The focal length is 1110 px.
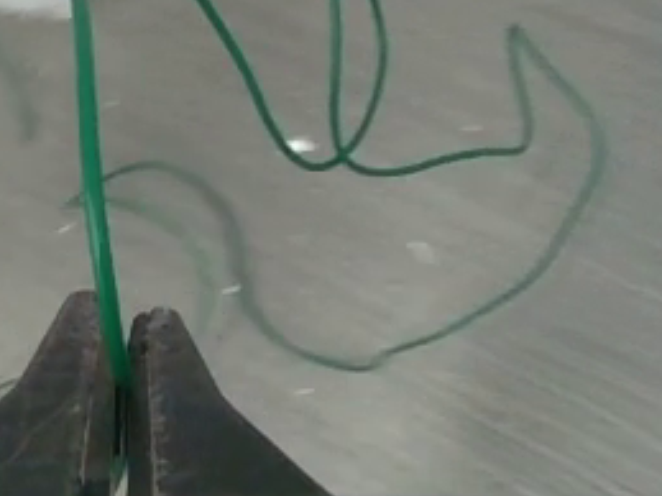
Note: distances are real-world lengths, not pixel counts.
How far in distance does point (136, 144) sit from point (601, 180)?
0.605 feet

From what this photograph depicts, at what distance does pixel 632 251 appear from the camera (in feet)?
1.398

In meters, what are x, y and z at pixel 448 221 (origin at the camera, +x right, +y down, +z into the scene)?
(0.043, -0.011, 0.438)

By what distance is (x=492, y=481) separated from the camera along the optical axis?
431 millimetres

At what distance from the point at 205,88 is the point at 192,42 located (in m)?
0.021

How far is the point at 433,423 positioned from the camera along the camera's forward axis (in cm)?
43.6

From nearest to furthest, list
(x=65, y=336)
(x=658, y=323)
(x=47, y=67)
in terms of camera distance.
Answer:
(x=65, y=336) → (x=658, y=323) → (x=47, y=67)

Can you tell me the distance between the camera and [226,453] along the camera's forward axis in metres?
0.091

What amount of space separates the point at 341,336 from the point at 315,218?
0.047 metres

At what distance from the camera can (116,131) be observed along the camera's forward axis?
463 mm

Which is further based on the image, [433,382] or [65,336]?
[433,382]

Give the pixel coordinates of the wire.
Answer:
[100,124]

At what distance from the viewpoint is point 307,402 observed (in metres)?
0.444

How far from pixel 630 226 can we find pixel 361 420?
0.404 feet

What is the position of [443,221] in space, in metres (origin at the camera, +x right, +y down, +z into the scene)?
(0.041, -0.011, 0.438)

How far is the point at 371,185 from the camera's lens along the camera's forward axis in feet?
1.456

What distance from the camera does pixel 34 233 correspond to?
0.468 m

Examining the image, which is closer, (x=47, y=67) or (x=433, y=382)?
(x=433, y=382)
